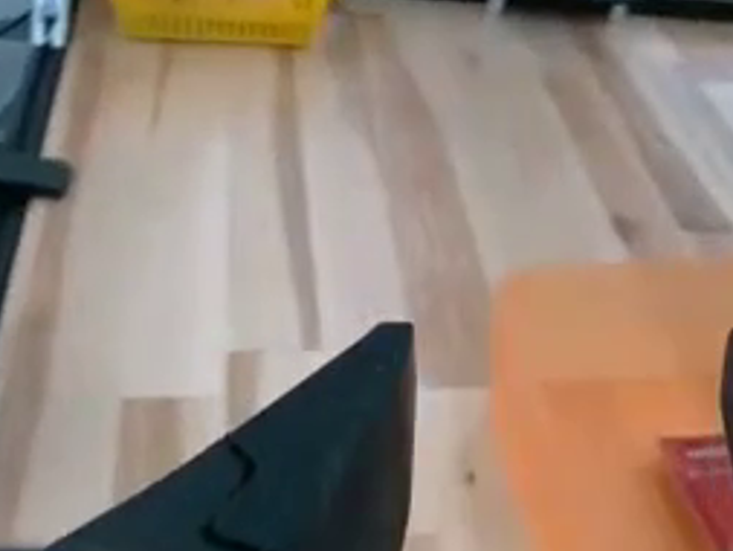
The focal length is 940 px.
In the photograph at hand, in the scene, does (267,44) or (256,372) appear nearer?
(256,372)

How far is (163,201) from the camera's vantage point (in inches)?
20.46

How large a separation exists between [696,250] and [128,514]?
20.34 inches

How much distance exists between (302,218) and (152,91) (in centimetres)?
15.0

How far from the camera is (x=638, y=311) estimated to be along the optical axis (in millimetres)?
438

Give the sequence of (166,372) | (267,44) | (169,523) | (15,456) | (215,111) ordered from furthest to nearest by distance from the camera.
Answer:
(267,44) → (215,111) → (166,372) → (15,456) → (169,523)

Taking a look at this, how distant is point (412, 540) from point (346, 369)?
301mm

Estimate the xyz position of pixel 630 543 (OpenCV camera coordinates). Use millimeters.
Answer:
(110, 111, 386)

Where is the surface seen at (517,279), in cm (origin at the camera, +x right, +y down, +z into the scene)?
(6.7, 0.2, 40.9)

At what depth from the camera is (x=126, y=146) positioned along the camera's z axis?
554 millimetres

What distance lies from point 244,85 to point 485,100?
0.531 feet

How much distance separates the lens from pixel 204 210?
51.9 centimetres

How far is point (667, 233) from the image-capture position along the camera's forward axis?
0.550 meters

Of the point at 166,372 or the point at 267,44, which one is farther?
the point at 267,44

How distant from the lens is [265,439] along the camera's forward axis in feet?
0.257

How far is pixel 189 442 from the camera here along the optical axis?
1.329 ft

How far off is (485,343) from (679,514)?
0.123 m

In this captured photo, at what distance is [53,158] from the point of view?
52.4cm

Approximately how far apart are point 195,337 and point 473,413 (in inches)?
5.22

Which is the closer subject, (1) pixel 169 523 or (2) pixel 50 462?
(1) pixel 169 523

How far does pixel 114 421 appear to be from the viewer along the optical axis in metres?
0.409

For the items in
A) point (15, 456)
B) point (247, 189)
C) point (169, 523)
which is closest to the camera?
point (169, 523)

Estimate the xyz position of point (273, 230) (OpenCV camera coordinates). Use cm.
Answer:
(-4.8, -2.5, 51.1)
